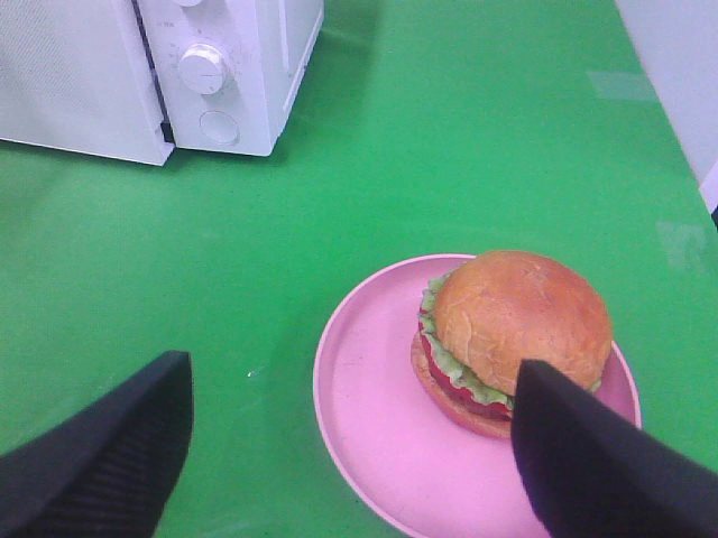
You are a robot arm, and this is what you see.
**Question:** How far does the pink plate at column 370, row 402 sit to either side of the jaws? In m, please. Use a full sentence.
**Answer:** For the fingers to line up with the pink plate at column 370, row 402, the hand should shift 0.012 metres right.

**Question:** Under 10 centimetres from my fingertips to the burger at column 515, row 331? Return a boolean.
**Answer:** False

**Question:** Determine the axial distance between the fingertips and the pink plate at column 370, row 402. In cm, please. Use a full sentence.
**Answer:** Counting only the direction the gripper points, the pink plate at column 370, row 402 is ahead of the jaw tips by 21.5 centimetres.

